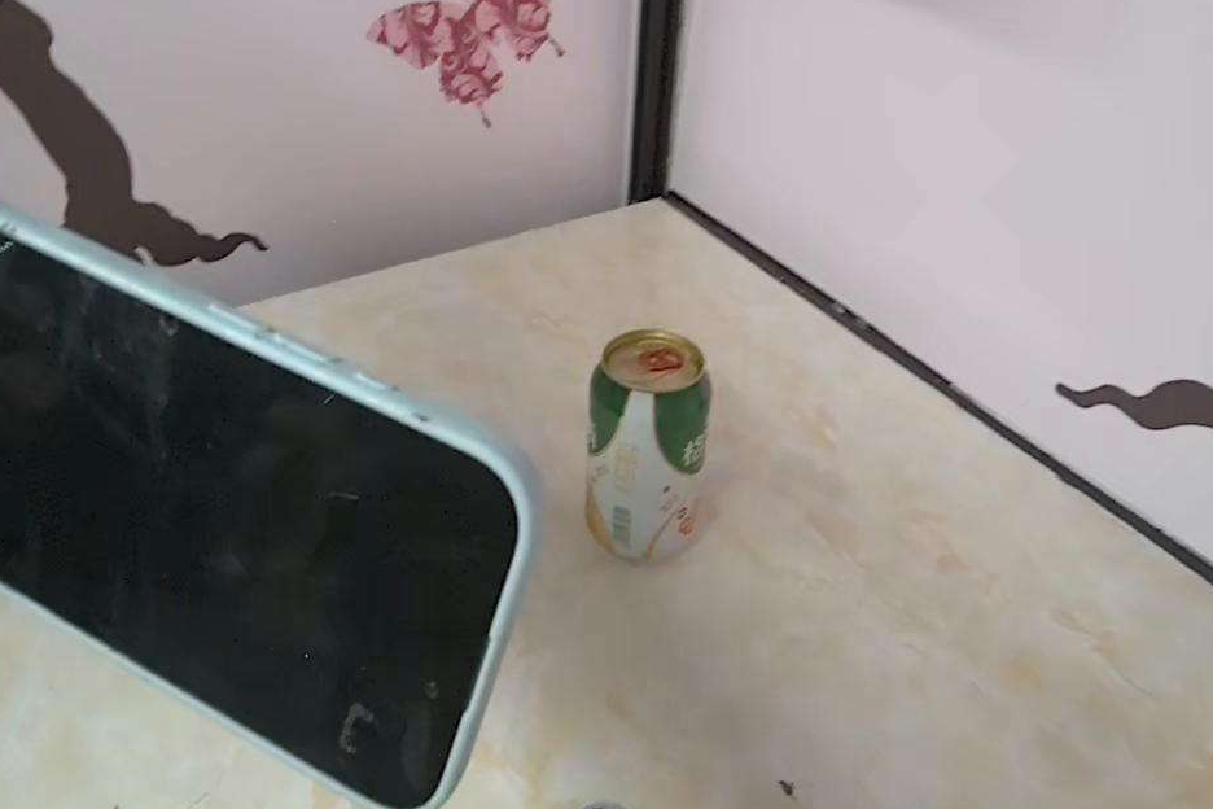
Width of the can @ [648, 463] greater than 8cm? Write 1 for yes and 0 for no.
0
Please compute the straight-line distance between the can @ [648, 463] and the phone @ [196, 508]. Round it.
approximately 32cm
What is the longest measurement of the can @ [648, 463]? Round it.
approximately 12cm
